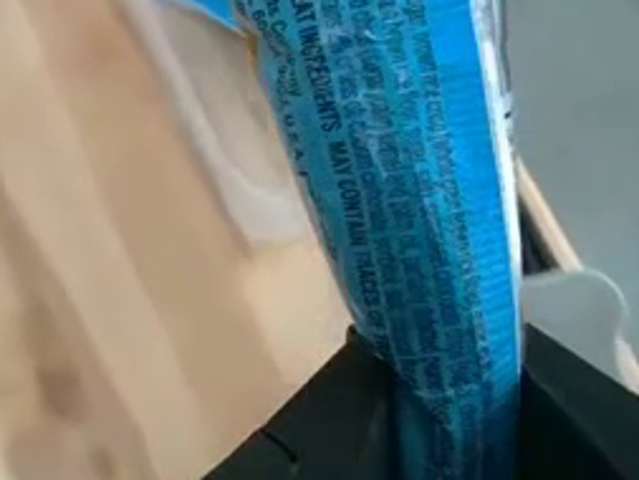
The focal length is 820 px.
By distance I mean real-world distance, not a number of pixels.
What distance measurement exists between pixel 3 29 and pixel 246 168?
15.2 cm

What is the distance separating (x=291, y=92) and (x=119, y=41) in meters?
0.41

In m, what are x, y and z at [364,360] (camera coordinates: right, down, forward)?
(0.005, 0.013, 0.091)

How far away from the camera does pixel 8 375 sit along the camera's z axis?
40.0cm

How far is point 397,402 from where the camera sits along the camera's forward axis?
3.53 inches

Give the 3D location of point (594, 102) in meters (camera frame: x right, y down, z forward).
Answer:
(0.527, -0.263, 1.531)

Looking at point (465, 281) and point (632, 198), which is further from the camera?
point (632, 198)

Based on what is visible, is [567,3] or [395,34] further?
[567,3]

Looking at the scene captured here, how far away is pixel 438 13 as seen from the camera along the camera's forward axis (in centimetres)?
7.7

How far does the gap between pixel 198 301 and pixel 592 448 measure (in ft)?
1.20

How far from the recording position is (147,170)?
44.5 centimetres

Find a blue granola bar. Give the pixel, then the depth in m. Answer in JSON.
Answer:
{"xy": [364, 82], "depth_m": 0.079}

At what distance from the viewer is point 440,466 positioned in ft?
0.30

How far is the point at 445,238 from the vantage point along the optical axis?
0.08 m

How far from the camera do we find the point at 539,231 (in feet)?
1.49

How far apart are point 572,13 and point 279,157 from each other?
1318 mm

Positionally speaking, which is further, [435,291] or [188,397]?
[188,397]

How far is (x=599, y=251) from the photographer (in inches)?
56.21
